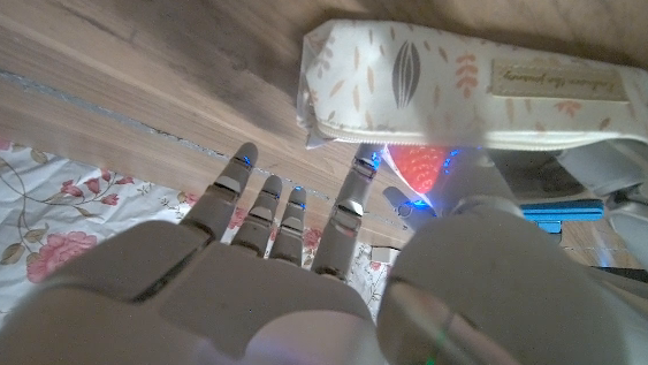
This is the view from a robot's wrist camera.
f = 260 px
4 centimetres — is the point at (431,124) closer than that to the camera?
No.
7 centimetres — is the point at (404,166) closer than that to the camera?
No.
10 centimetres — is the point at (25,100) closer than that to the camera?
No.
